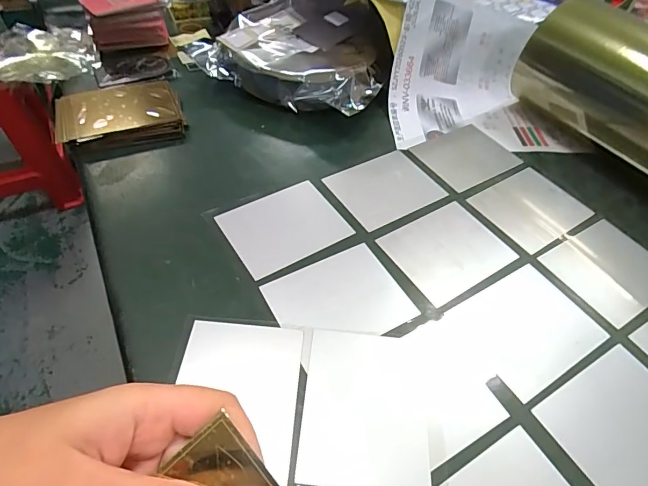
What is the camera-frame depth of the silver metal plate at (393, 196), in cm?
40.5
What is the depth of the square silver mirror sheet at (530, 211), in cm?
40.4
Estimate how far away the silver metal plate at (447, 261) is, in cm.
35.7
